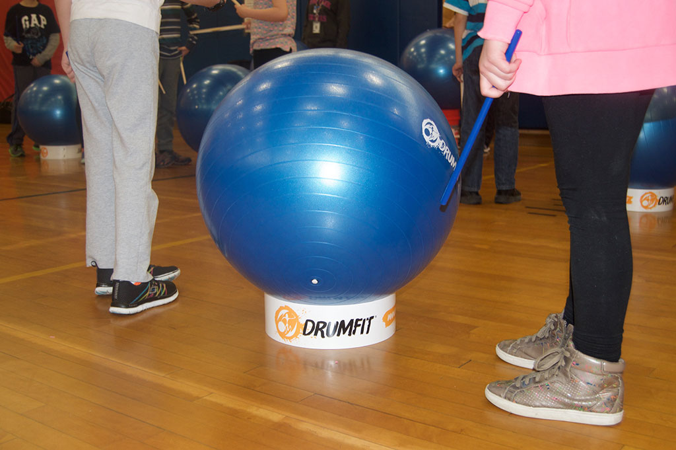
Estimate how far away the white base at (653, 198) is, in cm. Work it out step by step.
Edge pixels: (626, 200), (673, 199)
Real span ≈ 27.9 cm
Span in the image = √((673 − 626)² + (200 − 199)²) = 47 px
Focal length ≈ 690 px
Distance = focal length × real span / span in the image = 690 × 27.9 / 47 = 409.6 cm
